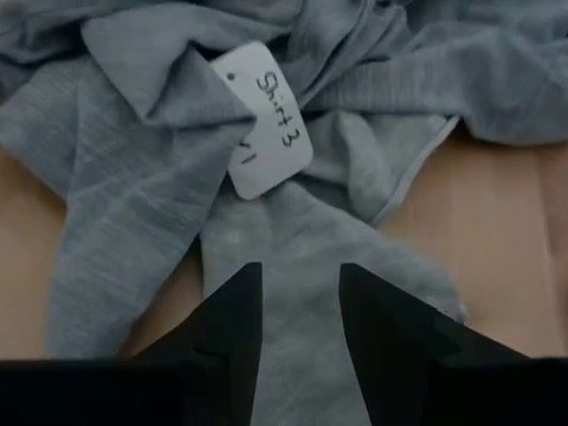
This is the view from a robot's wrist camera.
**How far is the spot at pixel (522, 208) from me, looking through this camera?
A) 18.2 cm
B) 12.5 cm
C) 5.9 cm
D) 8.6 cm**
A) 18.2 cm

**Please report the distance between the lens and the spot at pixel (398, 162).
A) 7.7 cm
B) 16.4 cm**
B) 16.4 cm

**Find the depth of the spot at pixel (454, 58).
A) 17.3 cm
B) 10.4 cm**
A) 17.3 cm

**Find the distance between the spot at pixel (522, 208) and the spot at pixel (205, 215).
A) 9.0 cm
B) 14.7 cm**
B) 14.7 cm

